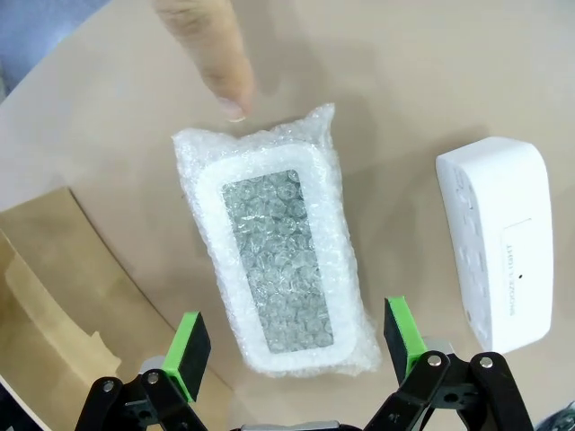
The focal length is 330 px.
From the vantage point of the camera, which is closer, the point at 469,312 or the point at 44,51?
the point at 469,312

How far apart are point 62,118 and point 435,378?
298 millimetres

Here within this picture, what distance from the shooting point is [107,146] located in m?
0.22

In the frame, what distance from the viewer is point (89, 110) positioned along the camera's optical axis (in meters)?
0.21

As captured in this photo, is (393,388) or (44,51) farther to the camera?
(44,51)

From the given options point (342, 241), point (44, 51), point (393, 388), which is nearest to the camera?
point (342, 241)

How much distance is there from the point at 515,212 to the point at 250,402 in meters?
0.28

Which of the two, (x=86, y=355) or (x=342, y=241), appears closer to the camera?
(x=342, y=241)

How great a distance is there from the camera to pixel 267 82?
7.79 inches

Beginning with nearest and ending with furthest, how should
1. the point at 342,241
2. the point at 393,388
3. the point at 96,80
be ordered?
the point at 342,241, the point at 96,80, the point at 393,388

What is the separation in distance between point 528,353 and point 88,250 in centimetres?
41.2

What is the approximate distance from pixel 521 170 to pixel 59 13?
1.67m

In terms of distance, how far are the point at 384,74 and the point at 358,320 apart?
0.15 meters

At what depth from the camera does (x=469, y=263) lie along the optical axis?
187 mm

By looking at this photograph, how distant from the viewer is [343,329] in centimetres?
18.3

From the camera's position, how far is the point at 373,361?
0.20 metres

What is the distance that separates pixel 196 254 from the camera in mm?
240

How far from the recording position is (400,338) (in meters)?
0.11

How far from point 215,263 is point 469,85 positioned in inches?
7.85

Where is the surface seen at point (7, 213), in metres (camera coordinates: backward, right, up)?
(-0.159, -0.189, 0.005)

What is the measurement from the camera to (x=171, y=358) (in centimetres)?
10.8

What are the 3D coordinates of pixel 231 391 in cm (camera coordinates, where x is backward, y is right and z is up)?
(-28.1, -5.6, -16.3)

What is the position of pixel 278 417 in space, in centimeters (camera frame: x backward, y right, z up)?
(-28.9, -1.2, -19.8)
